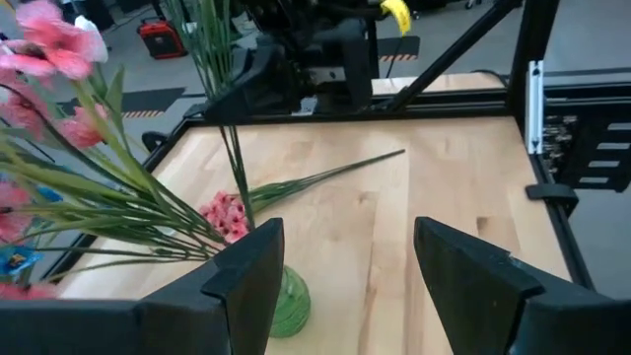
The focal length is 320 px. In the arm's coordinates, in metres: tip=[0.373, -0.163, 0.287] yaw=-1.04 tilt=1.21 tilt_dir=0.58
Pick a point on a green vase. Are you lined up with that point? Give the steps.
Green vase: at (286, 302)
Spot straight below the gripper: below the image
Offset right in the image: about -0.076 m
Offset up in the image: about 0.102 m
Image right, in the arm's axes = (cos(yaw), sin(yaw)) = (cos(-1.04), sin(-1.04)) = (0.506, -0.862)
Image up, in the arm's axes = (-sin(yaw), cos(yaw)) = (0.862, 0.506)
Move = offset right * image right + offset up * image up = -0.076 * (0.506, -0.862) + 0.102 * (0.862, 0.506) = (0.049, 0.117) m
Target = tip + move = (0.373, -0.163) + (0.049, 0.117) = (0.422, -0.046) m
Distance to move = sqrt(0.049^2 + 0.117^2) = 0.127 m
Lined up (within 0.02 m)? 0.127 >= 0.02, so no
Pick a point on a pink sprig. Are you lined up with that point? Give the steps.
Pink sprig: at (227, 214)
Spot straight below the gripper: below the image
Offset right in the image: about -0.193 m
Offset up in the image: about 0.281 m
Image right, in the arm's axes = (cos(yaw), sin(yaw)) = (cos(-1.04), sin(-1.04)) = (0.506, -0.862)
Image up, in the arm's axes = (-sin(yaw), cos(yaw)) = (0.862, 0.506)
Move = offset right * image right + offset up * image up = -0.193 * (0.506, -0.862) + 0.281 * (0.862, 0.506) = (0.145, 0.309) m
Target = tip + move = (0.373, -0.163) + (0.145, 0.309) = (0.518, 0.146) m
Distance to move = sqrt(0.145^2 + 0.309^2) = 0.341 m
Lined up (within 0.02 m)? 0.341 >= 0.02, so no
